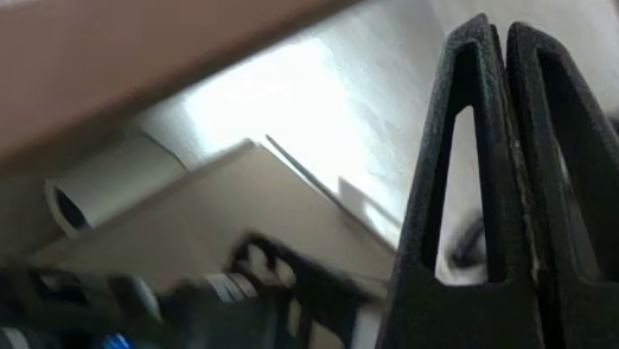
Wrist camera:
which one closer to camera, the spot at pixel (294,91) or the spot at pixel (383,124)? the spot at pixel (383,124)
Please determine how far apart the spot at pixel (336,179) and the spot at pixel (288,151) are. 0.16 m
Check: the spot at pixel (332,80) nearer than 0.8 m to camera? no
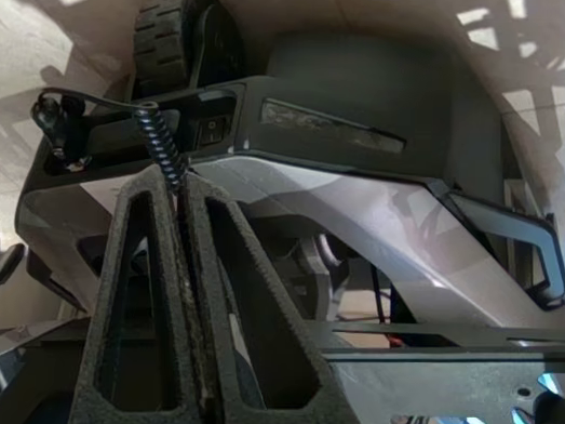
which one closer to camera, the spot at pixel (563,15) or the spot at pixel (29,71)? the spot at pixel (563,15)
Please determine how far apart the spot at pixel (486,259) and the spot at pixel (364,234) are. 0.12 m
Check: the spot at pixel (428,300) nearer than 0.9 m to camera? yes
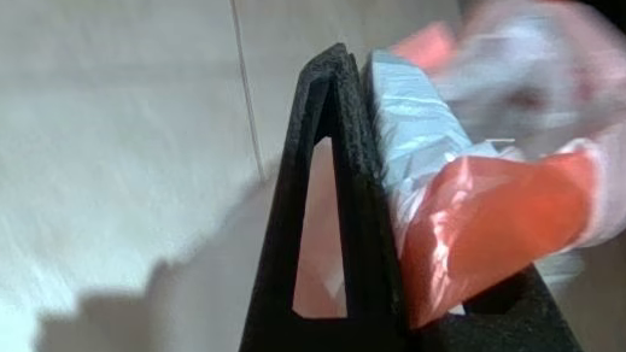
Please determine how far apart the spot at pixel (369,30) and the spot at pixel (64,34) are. 0.25 m
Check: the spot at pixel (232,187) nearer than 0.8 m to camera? yes
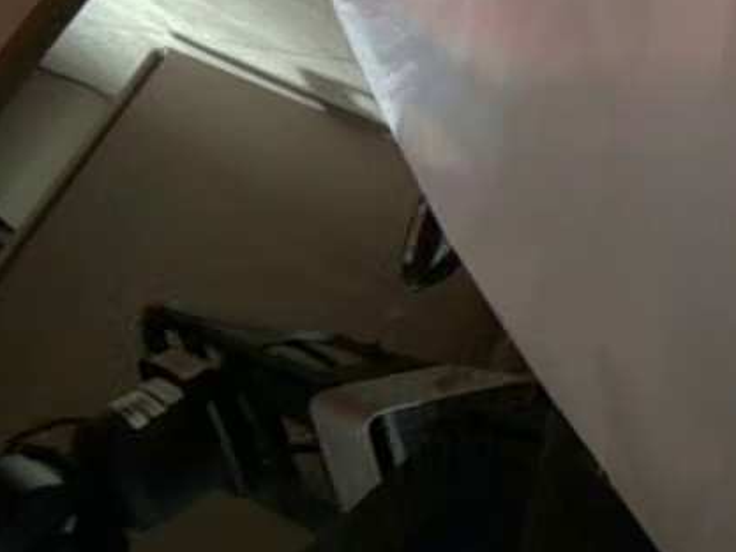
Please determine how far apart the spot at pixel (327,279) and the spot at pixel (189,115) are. 0.35 m
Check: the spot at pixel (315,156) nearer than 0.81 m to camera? no
